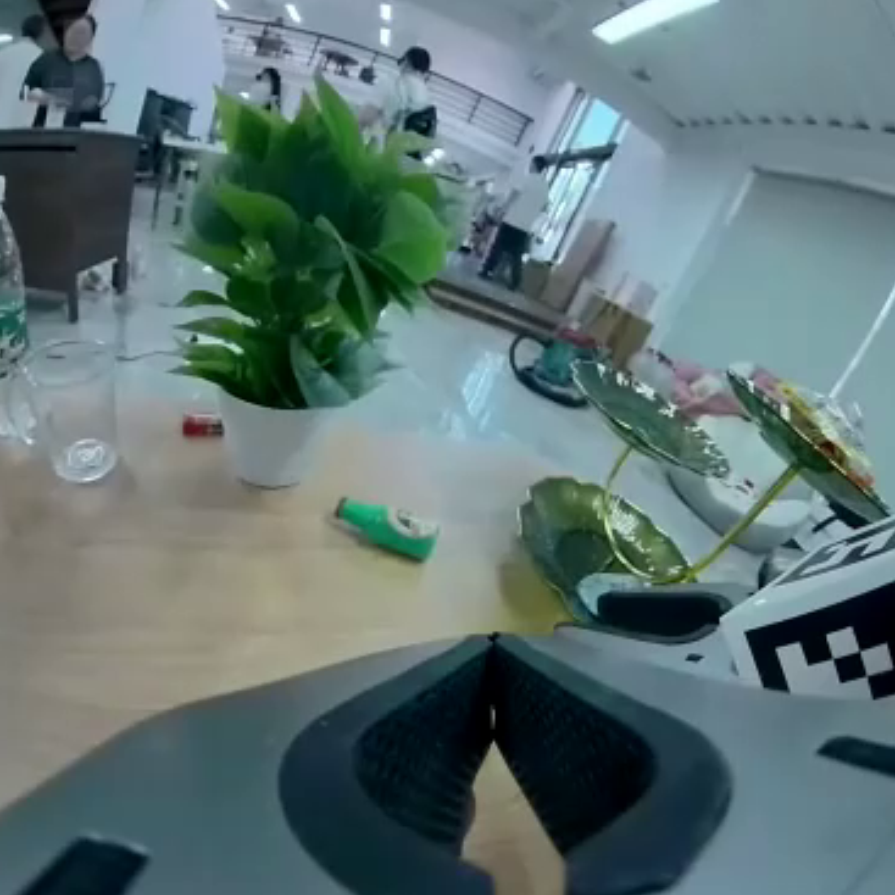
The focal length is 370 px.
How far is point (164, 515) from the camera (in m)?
0.245
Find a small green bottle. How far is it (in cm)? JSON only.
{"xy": [393, 530], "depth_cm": 31.0}
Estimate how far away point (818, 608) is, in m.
0.087
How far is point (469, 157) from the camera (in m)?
4.523
